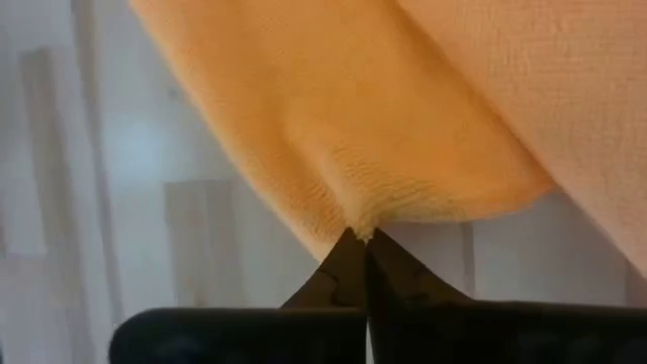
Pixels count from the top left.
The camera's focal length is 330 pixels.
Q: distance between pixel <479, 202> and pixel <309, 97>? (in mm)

69 mm

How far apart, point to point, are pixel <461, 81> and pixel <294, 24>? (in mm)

62 mm

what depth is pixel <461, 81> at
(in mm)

105 mm

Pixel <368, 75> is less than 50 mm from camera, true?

nope

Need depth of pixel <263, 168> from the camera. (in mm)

125 mm

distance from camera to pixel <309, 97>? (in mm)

120 mm

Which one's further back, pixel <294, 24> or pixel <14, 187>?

pixel <14, 187>

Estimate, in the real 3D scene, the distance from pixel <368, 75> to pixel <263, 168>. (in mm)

51 mm

